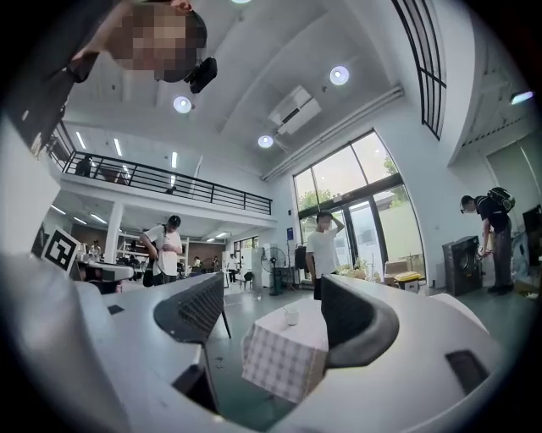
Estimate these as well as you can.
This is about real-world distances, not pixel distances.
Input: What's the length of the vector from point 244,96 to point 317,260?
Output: A string stretched from point 244,96 to point 317,260 would measure 485.8 cm.
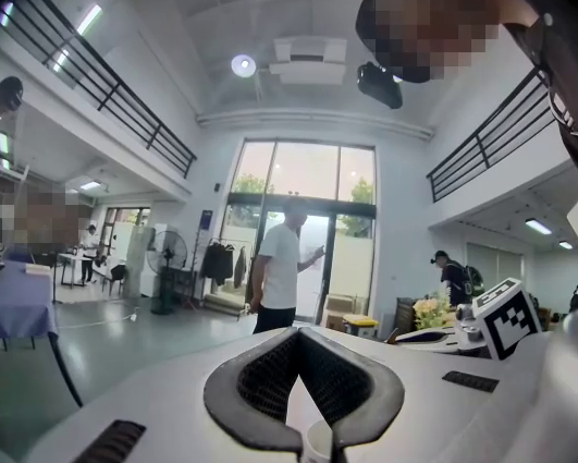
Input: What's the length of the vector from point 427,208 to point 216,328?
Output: A string stretched from point 427,208 to point 216,328 would measure 469.1 cm.
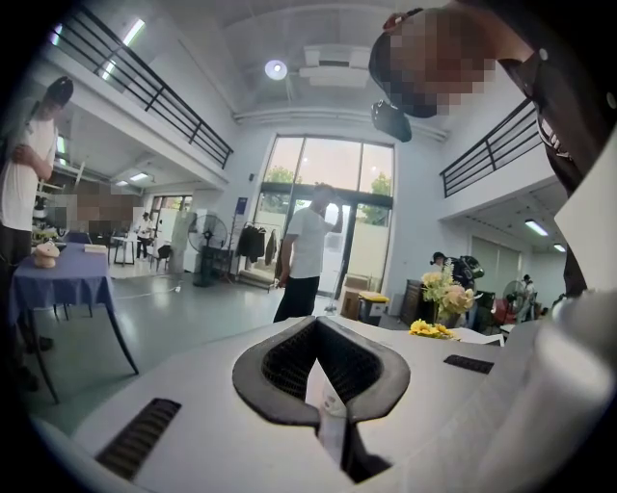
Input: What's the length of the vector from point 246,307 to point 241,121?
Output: A string stretched from point 246,307 to point 241,121 would measure 495.5 cm.
